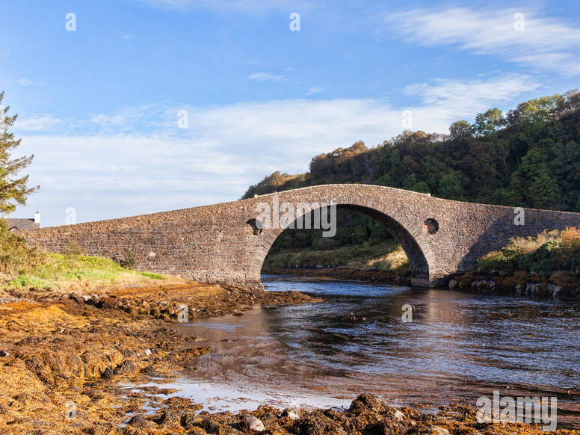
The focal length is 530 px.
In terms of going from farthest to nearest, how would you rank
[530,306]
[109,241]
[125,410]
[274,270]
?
[274,270]
[109,241]
[530,306]
[125,410]

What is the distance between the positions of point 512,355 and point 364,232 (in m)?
46.3

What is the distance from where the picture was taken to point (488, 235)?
117 feet

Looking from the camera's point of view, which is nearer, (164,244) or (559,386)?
(559,386)

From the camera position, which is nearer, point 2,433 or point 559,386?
point 2,433

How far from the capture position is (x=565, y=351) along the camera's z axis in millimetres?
11048

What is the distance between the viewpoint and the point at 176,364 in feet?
30.1

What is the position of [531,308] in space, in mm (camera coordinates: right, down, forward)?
(9239, 3485, 19956)

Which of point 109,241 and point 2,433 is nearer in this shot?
point 2,433

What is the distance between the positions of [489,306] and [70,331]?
53.2 feet

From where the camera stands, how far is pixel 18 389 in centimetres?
627

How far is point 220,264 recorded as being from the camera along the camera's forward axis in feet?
89.1

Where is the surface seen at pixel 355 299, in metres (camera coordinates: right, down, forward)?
(3.04, 3.82, 24.36)

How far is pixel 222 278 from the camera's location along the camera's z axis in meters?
27.0

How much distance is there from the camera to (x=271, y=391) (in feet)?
24.9

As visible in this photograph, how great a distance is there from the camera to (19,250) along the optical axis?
19296 mm

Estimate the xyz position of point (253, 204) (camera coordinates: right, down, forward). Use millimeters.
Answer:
(-1937, -647, 28129)

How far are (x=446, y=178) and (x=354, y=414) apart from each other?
53.8 metres

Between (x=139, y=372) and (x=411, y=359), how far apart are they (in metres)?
5.15

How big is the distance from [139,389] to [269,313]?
1163cm

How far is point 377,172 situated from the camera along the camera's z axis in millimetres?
67581

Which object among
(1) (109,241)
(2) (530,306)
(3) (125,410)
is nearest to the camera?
(3) (125,410)

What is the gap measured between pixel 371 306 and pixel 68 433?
17.3m
